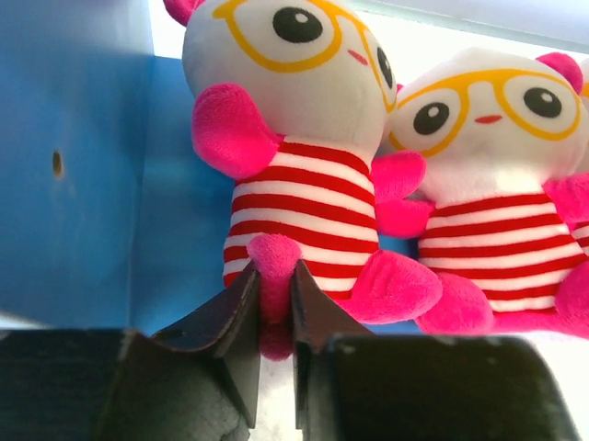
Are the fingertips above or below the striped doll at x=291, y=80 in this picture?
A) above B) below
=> B
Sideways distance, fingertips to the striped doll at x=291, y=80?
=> 0.3 centimetres right
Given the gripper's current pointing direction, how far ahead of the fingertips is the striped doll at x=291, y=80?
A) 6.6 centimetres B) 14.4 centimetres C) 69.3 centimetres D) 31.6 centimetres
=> A
